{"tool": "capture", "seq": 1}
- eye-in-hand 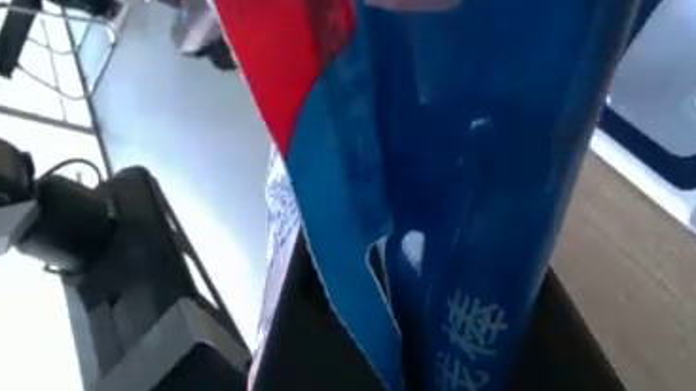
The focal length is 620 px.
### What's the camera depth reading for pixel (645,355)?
About 34.5 cm.

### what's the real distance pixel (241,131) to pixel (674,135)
~182.3 cm

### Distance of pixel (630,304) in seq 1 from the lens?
It's roughly 35.6 cm from the lens.

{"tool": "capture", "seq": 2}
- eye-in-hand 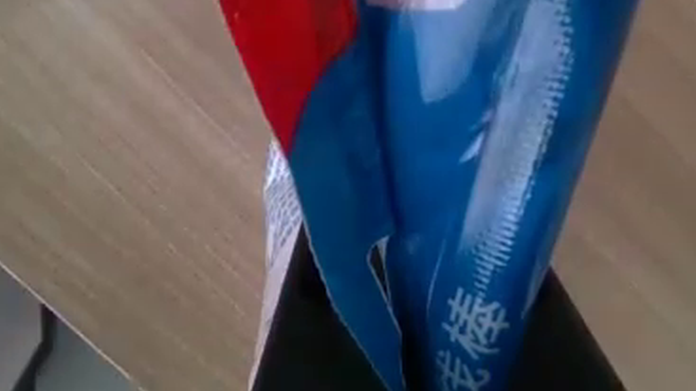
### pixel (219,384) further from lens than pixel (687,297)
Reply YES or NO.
NO.

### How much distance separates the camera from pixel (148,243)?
Looks like 35.1 cm.

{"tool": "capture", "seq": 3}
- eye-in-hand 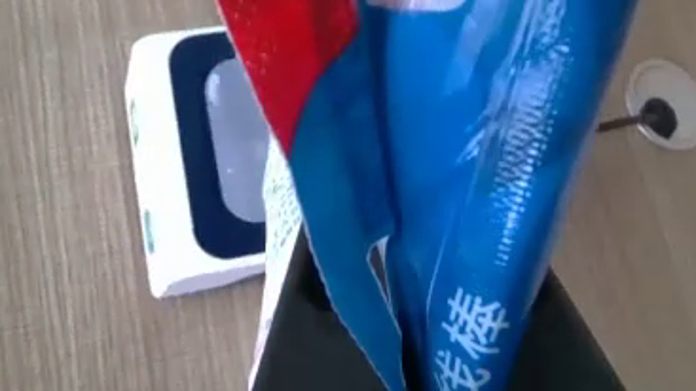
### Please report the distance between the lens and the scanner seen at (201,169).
Around 21.7 cm.

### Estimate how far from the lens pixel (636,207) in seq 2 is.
Roughly 45.3 cm from the viewpoint.

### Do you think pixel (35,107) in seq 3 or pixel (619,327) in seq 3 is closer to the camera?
Pretty sure it's pixel (35,107) in seq 3.

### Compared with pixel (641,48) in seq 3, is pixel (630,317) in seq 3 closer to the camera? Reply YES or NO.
YES.

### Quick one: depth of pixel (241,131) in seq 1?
I'd estimate 204.1 cm.

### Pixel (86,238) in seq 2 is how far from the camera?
The camera is 34.2 cm from pixel (86,238) in seq 2.

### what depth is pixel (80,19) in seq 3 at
Roughly 27.3 cm.

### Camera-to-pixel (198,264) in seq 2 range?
Pixel (198,264) in seq 2 sits about 35.8 cm away.

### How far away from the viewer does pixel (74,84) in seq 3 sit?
Estimated at 26.6 cm.

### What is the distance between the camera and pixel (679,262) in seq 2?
About 45.8 cm from the camera.

